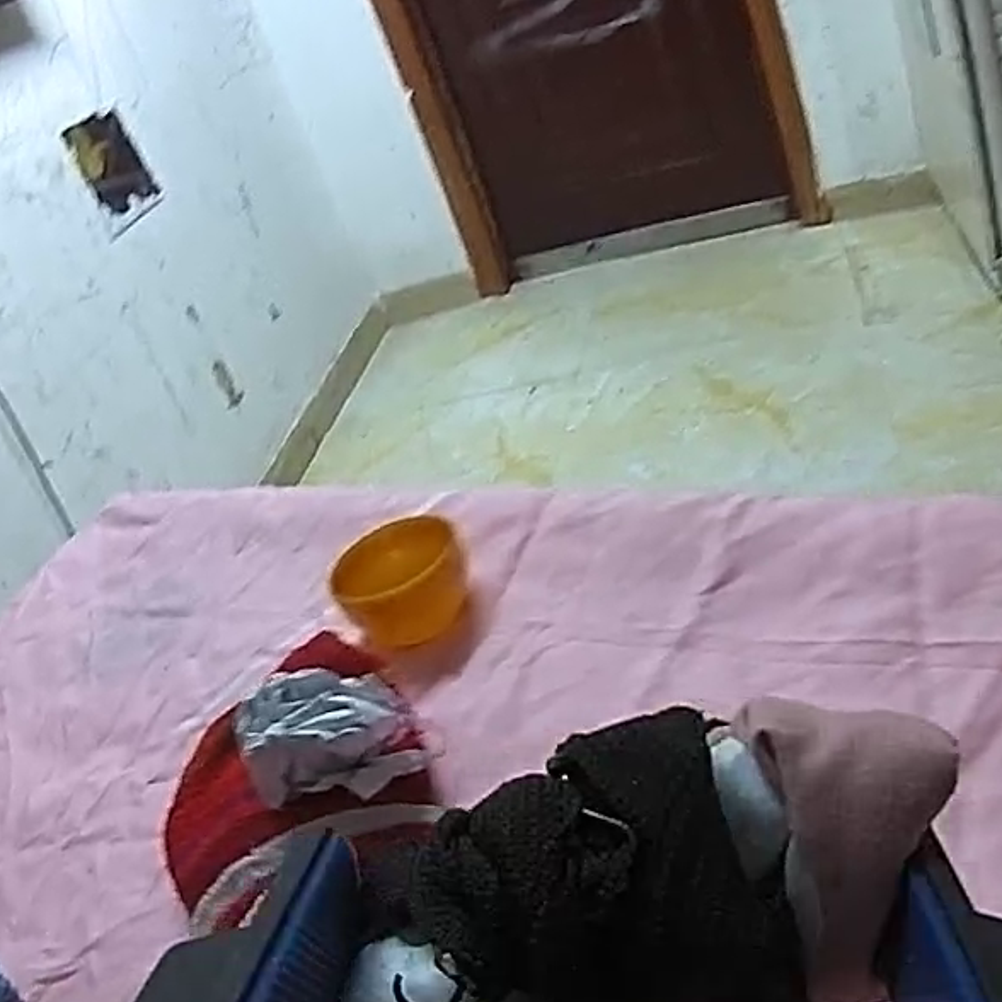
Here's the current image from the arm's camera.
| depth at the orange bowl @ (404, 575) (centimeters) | 30.7 |
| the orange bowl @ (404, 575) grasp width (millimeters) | 37 |
